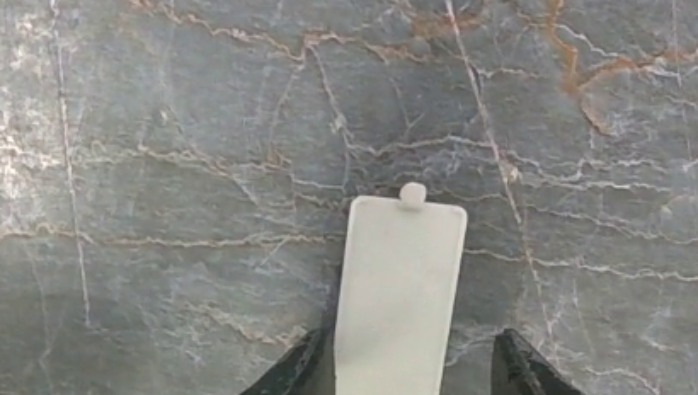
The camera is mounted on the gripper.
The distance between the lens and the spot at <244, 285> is 14.9 centimeters.
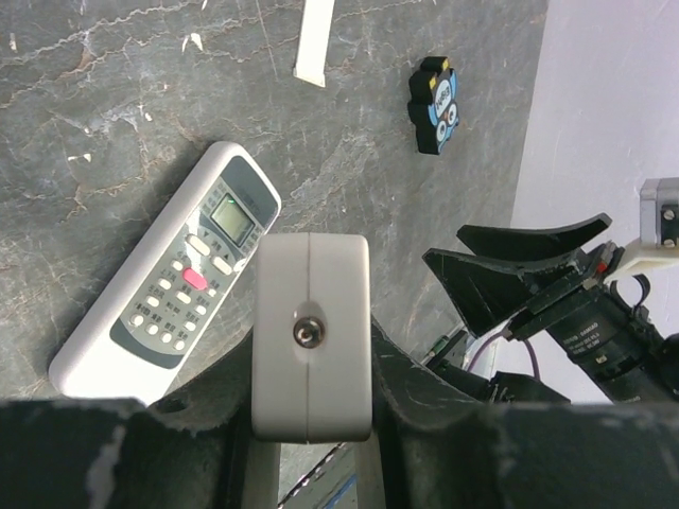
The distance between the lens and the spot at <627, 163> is 64.6 centimeters.
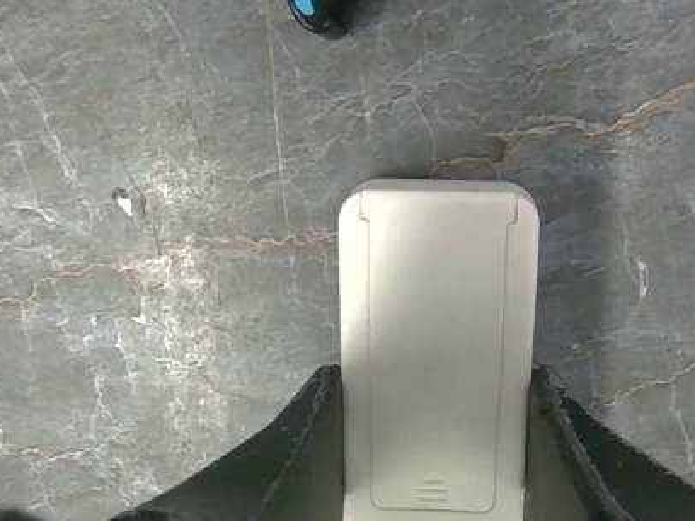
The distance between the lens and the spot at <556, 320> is 14.9 centimeters.
